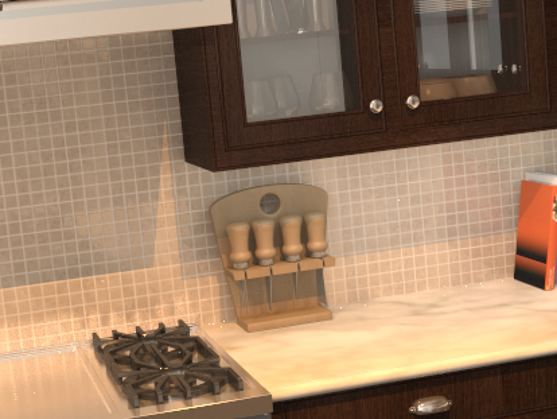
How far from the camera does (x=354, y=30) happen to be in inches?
110

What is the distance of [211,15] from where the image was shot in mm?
2390

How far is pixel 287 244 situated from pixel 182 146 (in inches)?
14.4

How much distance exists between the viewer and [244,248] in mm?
2966

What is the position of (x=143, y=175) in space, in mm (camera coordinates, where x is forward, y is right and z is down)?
(2995, -343, -85)

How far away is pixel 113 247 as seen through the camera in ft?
9.82

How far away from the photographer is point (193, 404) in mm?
2409

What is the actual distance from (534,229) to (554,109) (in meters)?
0.38

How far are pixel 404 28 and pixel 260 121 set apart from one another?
1.36ft

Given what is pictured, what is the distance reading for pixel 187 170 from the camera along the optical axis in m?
3.03

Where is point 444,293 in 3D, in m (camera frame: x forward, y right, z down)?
(3.22, 0.44, 0.22)

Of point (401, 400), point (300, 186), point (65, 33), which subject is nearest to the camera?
point (65, 33)

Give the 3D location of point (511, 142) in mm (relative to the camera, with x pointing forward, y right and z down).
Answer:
(3287, 633, -184)

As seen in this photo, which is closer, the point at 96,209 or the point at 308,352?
the point at 308,352

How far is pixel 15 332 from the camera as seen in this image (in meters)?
2.94

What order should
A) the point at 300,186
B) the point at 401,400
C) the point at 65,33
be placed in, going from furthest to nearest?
the point at 300,186 > the point at 401,400 > the point at 65,33

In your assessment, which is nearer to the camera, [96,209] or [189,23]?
[189,23]

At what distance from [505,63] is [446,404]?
0.86 m

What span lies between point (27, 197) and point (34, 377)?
0.46 meters

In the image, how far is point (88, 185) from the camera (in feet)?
9.69

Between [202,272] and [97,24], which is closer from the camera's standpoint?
[97,24]

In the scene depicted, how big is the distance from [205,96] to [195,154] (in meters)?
0.21

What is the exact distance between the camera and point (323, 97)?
280cm
